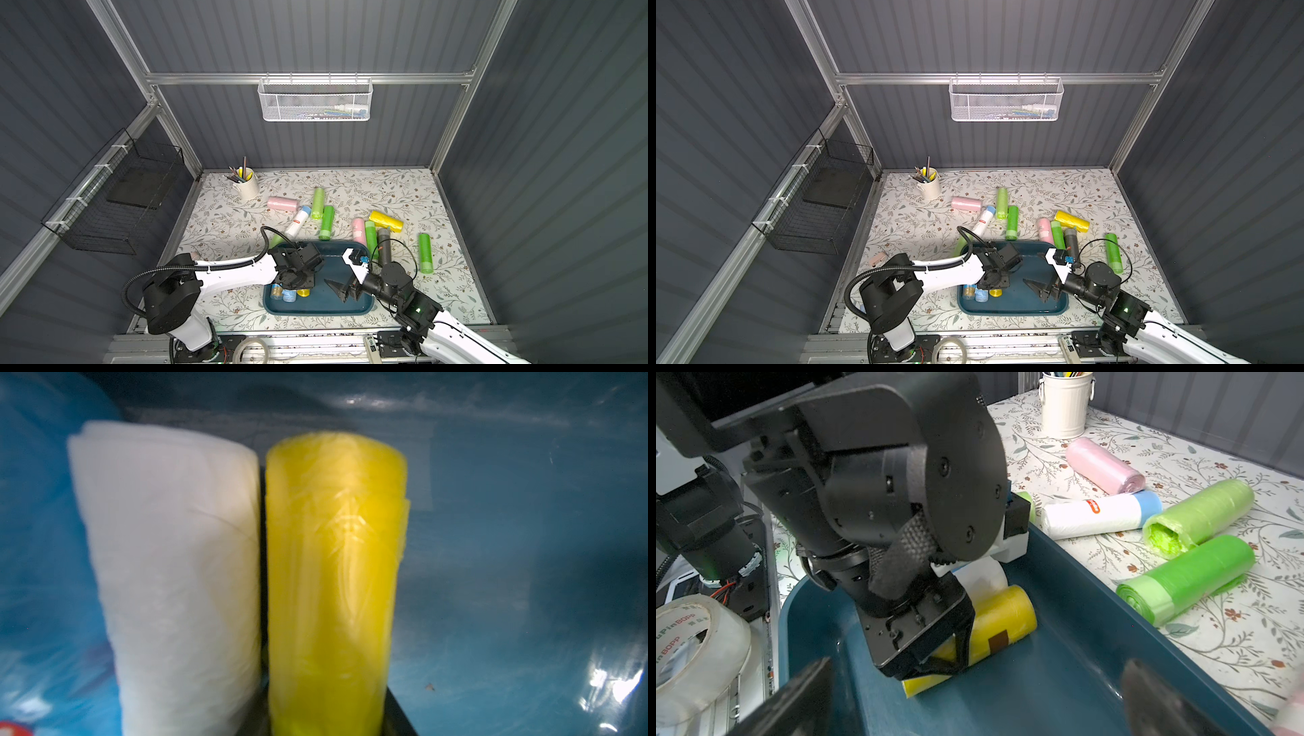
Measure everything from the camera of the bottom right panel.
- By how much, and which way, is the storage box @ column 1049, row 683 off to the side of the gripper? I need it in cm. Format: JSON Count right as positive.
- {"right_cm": 6.0}
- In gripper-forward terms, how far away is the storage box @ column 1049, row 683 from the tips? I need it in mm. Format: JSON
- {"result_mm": 105}
